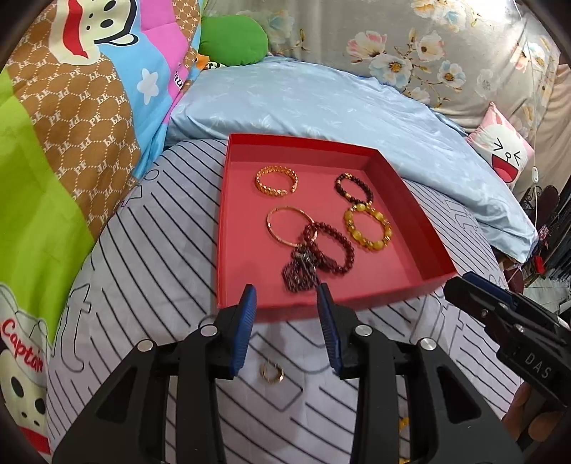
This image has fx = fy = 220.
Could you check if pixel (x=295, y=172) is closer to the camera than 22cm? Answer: no
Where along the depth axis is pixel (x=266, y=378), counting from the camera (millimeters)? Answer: About 147mm.
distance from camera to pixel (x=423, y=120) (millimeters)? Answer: About 687mm.
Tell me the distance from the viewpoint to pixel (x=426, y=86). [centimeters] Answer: Its depth is about 77.6cm.
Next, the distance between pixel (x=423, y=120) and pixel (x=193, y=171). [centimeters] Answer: Best guess: 88.8cm.
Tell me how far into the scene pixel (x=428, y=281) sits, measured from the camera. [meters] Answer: Maybe 0.169m.
